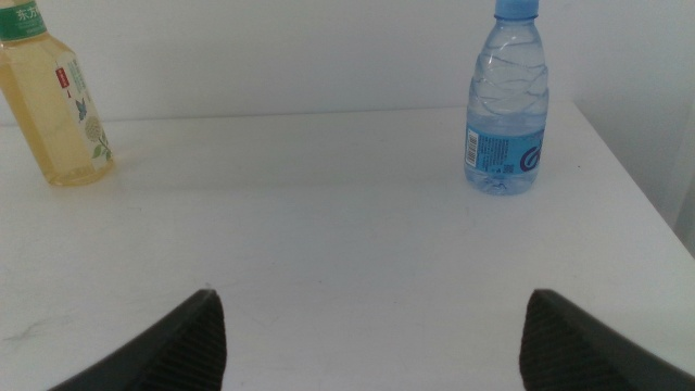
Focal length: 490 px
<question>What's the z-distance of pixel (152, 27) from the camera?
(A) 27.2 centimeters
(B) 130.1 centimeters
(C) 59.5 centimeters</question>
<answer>(C) 59.5 centimeters</answer>
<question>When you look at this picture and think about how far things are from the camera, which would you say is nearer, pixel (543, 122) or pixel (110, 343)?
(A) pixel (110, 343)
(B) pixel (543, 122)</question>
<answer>(A) pixel (110, 343)</answer>
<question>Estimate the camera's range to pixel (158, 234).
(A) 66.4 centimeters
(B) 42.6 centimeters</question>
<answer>(B) 42.6 centimeters</answer>
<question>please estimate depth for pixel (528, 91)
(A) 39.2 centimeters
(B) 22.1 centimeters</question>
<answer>(A) 39.2 centimeters</answer>
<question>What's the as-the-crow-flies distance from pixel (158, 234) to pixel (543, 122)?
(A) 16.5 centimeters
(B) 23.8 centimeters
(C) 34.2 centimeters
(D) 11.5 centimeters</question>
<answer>(C) 34.2 centimeters</answer>
